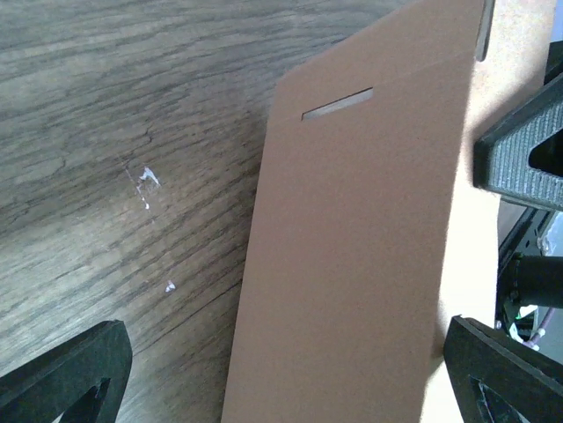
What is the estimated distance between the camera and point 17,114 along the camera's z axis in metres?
0.16

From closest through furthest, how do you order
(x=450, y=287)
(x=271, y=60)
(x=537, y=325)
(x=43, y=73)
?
1. (x=450, y=287)
2. (x=43, y=73)
3. (x=271, y=60)
4. (x=537, y=325)

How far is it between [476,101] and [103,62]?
181mm

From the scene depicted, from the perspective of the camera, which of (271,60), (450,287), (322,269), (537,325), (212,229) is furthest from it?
(537,325)

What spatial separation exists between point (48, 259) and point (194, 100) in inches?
4.66

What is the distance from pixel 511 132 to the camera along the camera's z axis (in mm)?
96

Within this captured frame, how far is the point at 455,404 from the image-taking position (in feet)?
0.33

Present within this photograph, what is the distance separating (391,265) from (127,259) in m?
0.14

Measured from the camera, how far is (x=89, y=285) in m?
0.17

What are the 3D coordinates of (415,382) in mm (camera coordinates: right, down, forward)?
(37, 48, 97)

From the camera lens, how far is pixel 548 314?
49.8 centimetres

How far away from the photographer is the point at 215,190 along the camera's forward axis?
216mm

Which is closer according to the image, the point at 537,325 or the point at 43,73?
the point at 43,73

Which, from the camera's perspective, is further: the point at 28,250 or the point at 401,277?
the point at 28,250

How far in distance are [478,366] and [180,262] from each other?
16.1cm

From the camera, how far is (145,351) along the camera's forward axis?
0.19m

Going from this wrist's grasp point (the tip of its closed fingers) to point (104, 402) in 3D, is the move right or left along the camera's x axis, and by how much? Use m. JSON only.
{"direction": "left", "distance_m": 0.045}

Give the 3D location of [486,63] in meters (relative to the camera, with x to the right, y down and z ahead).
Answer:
(0.059, -0.044, 0.099)

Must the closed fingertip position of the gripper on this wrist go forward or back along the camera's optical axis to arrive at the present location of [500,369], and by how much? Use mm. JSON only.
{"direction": "back", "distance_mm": 23}

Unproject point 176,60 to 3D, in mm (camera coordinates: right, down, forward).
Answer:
(-65, -93, 206)

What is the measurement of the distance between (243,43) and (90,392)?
22.2cm

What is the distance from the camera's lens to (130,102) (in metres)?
0.19

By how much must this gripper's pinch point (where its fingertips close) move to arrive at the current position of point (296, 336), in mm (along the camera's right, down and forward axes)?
(4, 17, 52)

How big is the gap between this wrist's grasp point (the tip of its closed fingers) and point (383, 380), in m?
0.04

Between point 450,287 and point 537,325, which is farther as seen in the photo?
point 537,325

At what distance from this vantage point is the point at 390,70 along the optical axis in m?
0.12

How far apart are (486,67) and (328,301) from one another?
9.3 cm
